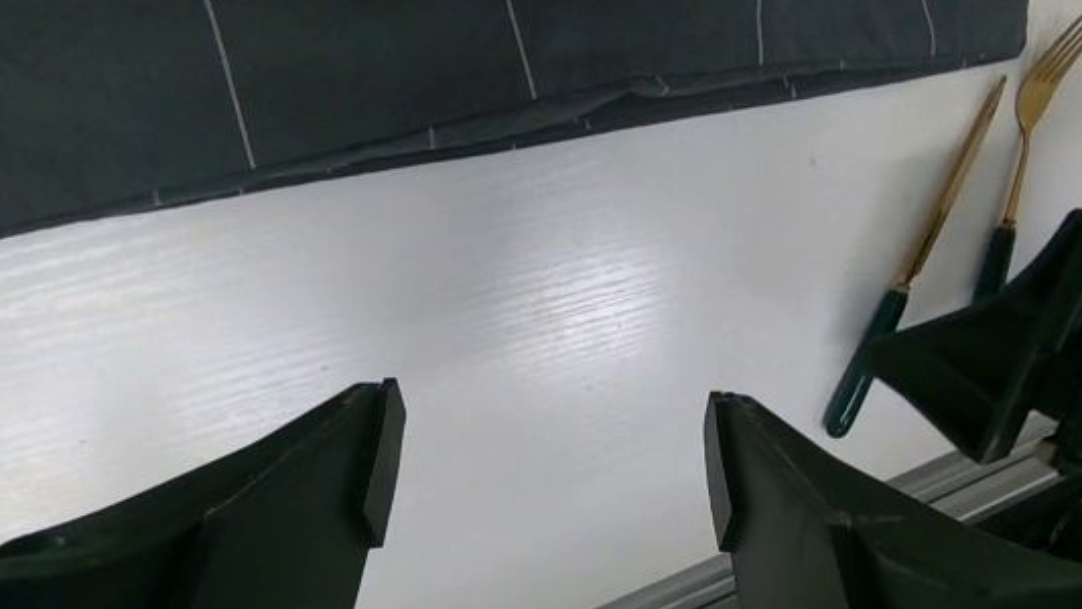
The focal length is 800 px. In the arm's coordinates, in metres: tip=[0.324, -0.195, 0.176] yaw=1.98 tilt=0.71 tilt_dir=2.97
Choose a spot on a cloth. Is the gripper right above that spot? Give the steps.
Cloth: at (185, 11)
Spot straight below the gripper: (376, 240)
Offset right in the image: about -0.053 m
Offset up in the image: about 0.076 m
Image right, in the arm's axes = (cos(yaw), sin(yaw)) = (cos(1.98), sin(1.98)) = (-0.398, 0.917)
Image up, in the arm's axes = (-sin(yaw), cos(yaw)) = (-0.917, -0.398)
Move = offset right * image right + offset up * image up = -0.053 * (-0.398, 0.917) + 0.076 * (-0.917, -0.398) = (-0.049, -0.079) m
New position = tip + move = (0.324, -0.195) + (-0.049, -0.079) = (0.275, -0.274) m
Distance to move = sqrt((-0.049)^2 + (-0.079)^2) = 0.093 m
Lined up (within 0.02 m)? 0.093 >= 0.02, so no
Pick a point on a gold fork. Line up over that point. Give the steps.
Gold fork: at (1038, 88)
Spot straight below the gripper: (376, 240)
Offset right in the image: about 0.333 m
Offset up in the image: about 0.052 m
Image right, in the arm's axes = (cos(yaw), sin(yaw)) = (cos(1.98), sin(1.98)) = (-0.398, 0.917)
Image up, in the arm's axes = (-sin(yaw), cos(yaw)) = (-0.917, -0.398)
Move = offset right * image right + offset up * image up = 0.333 * (-0.398, 0.917) + 0.052 * (-0.917, -0.398) = (-0.180, 0.285) m
New position = tip + move = (0.324, -0.195) + (-0.180, 0.285) = (0.144, 0.090) m
Distance to move = sqrt((-0.180)^2 + 0.285^2) = 0.337 m
Lined up already (within 0.02 m)? 0.337 >= 0.02, so no
